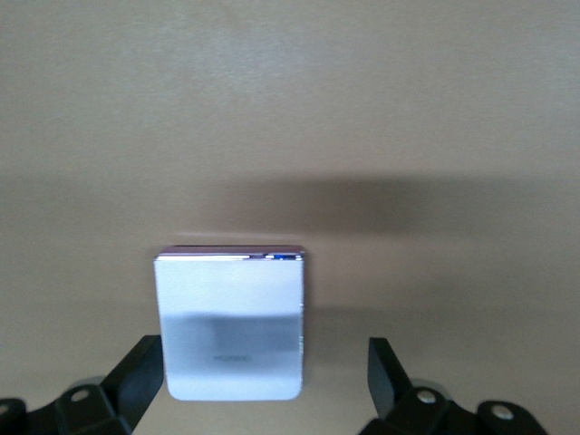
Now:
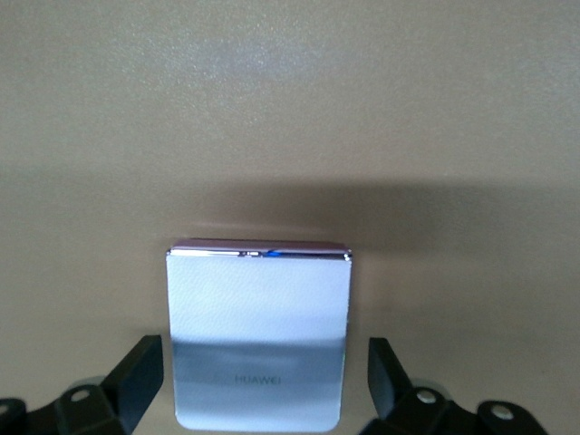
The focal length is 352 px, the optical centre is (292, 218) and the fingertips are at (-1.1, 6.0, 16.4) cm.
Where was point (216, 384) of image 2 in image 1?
[199, 363]
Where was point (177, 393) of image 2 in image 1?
[168, 372]
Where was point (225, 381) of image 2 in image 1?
[206, 360]
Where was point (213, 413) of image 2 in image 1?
[198, 387]
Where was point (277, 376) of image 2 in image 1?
[248, 355]
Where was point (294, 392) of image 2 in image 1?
[262, 369]
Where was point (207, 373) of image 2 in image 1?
[191, 354]
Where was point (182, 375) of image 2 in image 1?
[171, 355]
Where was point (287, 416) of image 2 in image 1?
[258, 388]
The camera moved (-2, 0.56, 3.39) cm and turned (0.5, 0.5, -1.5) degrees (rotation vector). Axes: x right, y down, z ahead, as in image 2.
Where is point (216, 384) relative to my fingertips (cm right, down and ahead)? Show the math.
Same point in image 1: (199, 363)
Lens distortion: small
With the camera's turn undone = (199, 363) rotated by (-0.5, -0.5, 1.5) degrees = (192, 364)
Disparity in x = 192 − 216 = -24 px
Pixels from centre = 192 − 292 = -100 px
Depth = (focal length × move right − pixels from centre × move ahead) / disparity = (352 × (-2) − (-100) × 3.39) / (-24) = (-704 − (-339)) / (-24) = -365 / (-24) = 15.2 cm
Right of the camera = (x − centre x) × depth / focal length = (216 − 292) × 15.2 / 352 = -3.3 cm
Down from the camera = (y − centre y) × depth / focal length = (384 − 218) × 15.2 / 352 = 7.2 cm
From the fingertips = (right, down, depth) − fingertips = (-3.3, 7.2, 15.2) − (-1.1, 6.0, 16.4) = (-2.2, 1.2, -1.2) cm
Between the fingers? maybe
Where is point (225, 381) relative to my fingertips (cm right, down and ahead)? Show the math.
Same point in image 1: (206, 360)
Lens distortion: small
With the camera's turn undone = (206, 360) rotated by (-0.5, -0.5, 1.5) degrees = (199, 362)
Disparity in x = 199 − 225 = -26 px
Pixels from centre = 199 − 292 = -93 px
Depth = (focal length × move right − pixels from centre × move ahead) / disparity = (352 × (-2) − (-93) × 3.39) / (-26) = (-704 − (-315.27)) / (-26) = -388.73 / (-26) = 15.0 cm
Right of the camera = (x − centre x) × depth / focal length = (225 − 292) × 15.0 / 352 = -2.9 cm
Down from the camera = (y − centre y) × depth / focal length = (381 − 218) × 15.0 / 352 = 6.9 cm
From the fingertips = (right, down, depth) − fingertips = (-2.9, 6.9, 15.0) − (-1.1, 6.0, 16.4) = (-1.8, 0.9, -1.4) cm
Between the fingers? yes
